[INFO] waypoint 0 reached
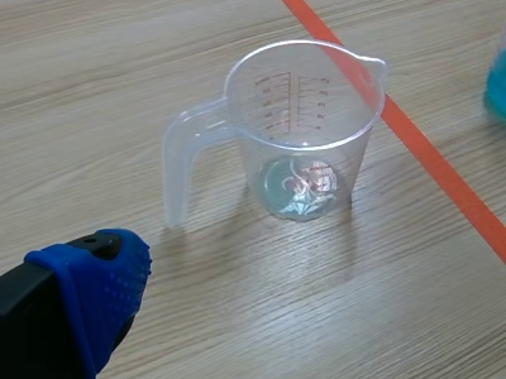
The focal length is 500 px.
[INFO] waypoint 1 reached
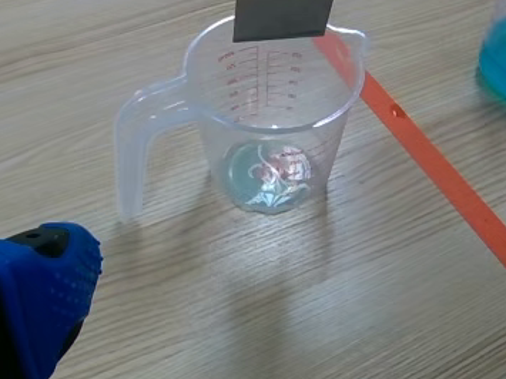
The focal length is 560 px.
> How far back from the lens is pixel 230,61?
0.331 m.
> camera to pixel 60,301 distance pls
0.098 m.
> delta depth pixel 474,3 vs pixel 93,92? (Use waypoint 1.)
0.078 m.
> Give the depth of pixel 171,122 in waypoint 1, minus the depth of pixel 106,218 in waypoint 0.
-0.052 m.
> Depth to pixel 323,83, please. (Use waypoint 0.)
0.331 m.
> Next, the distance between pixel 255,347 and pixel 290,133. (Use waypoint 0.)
0.160 m.
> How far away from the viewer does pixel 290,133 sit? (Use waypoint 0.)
0.370 m.
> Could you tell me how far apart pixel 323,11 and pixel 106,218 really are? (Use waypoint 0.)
0.295 m.
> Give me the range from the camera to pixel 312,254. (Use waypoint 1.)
0.323 m.
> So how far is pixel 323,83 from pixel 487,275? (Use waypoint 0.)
0.166 m.
